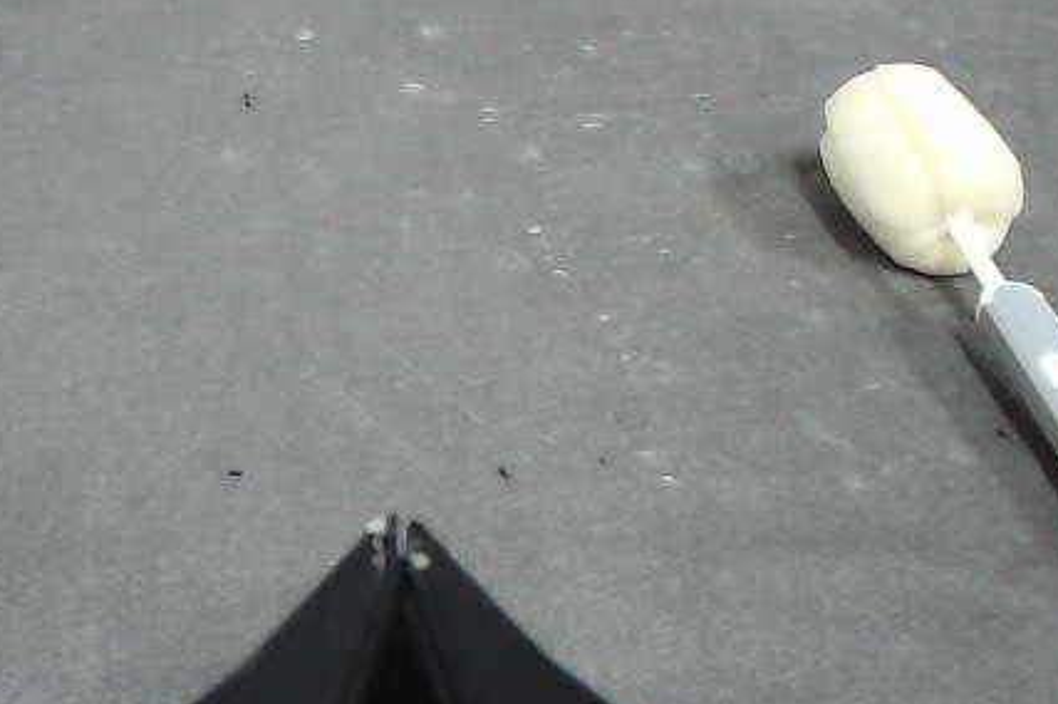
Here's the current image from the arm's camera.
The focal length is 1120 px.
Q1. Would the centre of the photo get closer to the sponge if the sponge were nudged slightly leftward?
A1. yes

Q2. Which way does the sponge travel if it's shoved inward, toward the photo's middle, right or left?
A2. left

